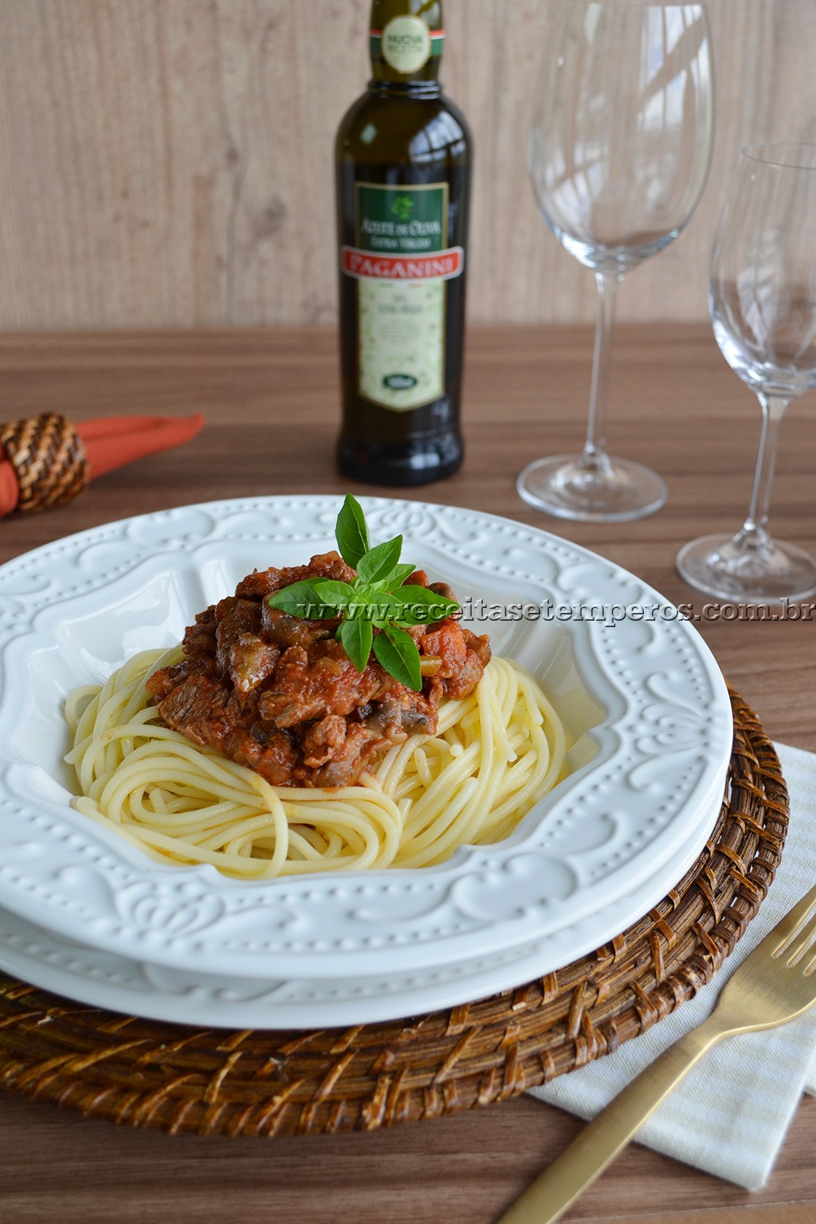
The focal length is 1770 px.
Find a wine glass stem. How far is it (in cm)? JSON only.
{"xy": [600, 372], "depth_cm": 85.0}
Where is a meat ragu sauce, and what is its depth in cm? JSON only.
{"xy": [306, 684], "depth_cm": 59.6}
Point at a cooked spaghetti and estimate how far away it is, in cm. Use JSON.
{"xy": [312, 821], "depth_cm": 59.8}
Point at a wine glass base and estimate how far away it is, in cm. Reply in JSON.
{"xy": [591, 488], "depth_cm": 85.0}
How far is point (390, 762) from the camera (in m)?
0.622
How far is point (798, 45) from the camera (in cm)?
104.2
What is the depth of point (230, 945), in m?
0.499
